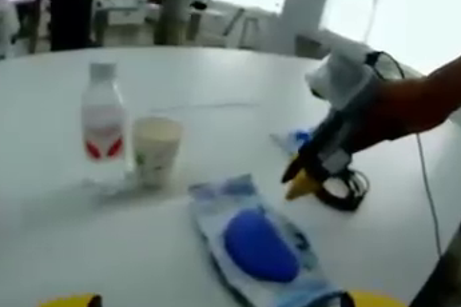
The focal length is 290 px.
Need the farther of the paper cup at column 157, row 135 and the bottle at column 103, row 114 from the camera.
The paper cup.
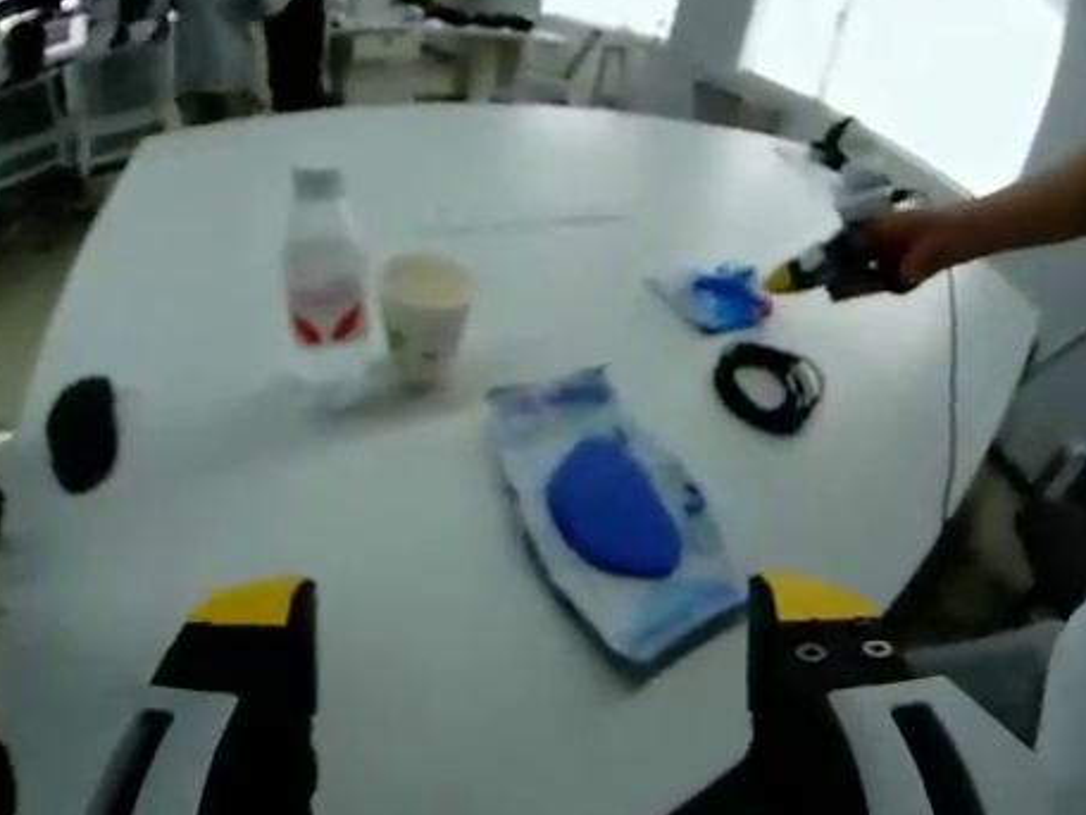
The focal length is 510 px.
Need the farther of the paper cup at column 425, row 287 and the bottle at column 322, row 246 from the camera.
The paper cup.
